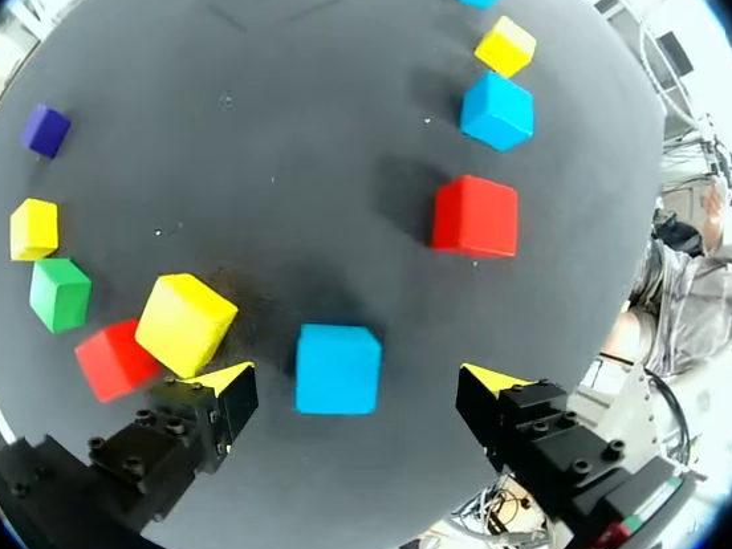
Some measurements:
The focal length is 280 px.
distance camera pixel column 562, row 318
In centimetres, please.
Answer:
15.3 centimetres
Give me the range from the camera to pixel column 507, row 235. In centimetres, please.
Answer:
10.7 centimetres
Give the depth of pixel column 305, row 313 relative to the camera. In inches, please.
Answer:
4.8 inches
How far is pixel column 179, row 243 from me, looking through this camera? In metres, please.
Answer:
0.110 metres
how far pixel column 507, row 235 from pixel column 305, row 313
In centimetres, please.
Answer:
9.5 centimetres
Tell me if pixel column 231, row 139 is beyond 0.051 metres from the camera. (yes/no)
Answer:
Yes
